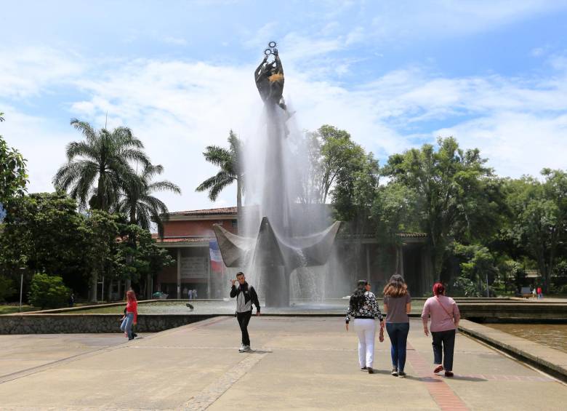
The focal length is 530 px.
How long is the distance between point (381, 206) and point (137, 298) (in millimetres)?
19814

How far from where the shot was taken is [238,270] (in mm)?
25109

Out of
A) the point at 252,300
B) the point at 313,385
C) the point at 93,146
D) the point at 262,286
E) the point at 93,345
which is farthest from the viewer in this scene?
the point at 93,146

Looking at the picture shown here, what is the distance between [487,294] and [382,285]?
8321mm

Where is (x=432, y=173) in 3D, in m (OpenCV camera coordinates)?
(11.39, -2.44, 40.59)

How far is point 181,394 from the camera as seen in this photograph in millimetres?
5656

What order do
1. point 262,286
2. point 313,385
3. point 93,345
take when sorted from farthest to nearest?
point 262,286 > point 93,345 > point 313,385

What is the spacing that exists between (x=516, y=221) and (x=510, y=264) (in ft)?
13.0

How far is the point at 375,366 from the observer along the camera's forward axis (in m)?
7.63

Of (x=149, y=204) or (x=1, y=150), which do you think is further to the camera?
(x=149, y=204)

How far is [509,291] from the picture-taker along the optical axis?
160ft

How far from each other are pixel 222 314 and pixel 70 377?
928 cm

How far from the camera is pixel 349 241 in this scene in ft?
137

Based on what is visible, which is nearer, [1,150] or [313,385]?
[313,385]

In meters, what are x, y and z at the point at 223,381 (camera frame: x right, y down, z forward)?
(-0.71, 2.09, 6.34)

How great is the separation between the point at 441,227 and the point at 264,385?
36.9 m

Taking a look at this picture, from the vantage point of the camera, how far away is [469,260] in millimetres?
41594

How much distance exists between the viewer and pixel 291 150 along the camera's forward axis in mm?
25375

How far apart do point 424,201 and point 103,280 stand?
24.1 meters

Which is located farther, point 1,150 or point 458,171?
point 458,171

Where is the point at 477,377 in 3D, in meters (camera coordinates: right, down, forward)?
(2.45, 2.18, 6.74)

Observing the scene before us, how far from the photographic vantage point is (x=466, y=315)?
1550 cm

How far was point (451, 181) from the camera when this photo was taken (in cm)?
3994
